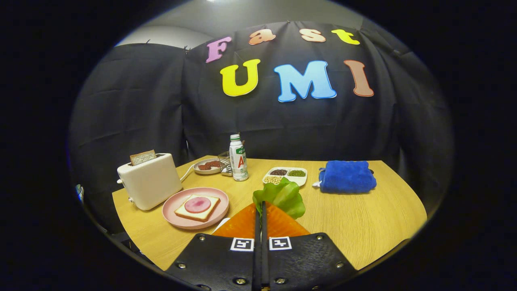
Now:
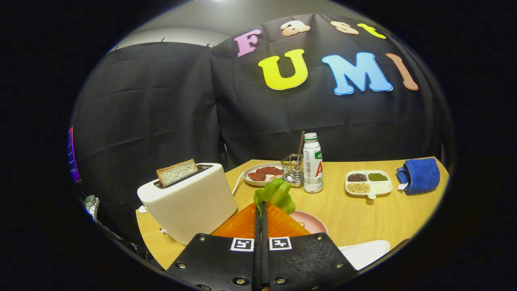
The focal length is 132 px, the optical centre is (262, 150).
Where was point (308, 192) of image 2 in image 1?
[235, 180]
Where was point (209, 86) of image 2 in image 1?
[178, 88]
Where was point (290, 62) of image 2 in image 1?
[245, 71]
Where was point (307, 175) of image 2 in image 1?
[232, 166]
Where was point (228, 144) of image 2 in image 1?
[189, 141]
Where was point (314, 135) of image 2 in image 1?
[237, 135]
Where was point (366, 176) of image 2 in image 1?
[287, 172]
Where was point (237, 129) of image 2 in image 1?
[195, 128]
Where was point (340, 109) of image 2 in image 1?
[280, 114]
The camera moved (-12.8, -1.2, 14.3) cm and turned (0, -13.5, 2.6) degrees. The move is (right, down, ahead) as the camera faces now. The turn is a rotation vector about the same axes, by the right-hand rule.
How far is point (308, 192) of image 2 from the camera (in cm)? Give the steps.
In image 1: (235, 180)
Lens distortion: too large to triangulate
Estimated depth ~ 39.0 cm
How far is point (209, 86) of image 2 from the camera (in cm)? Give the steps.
In image 1: (178, 88)
Lens distortion: too large to triangulate
Estimated depth ~ 91.0 cm
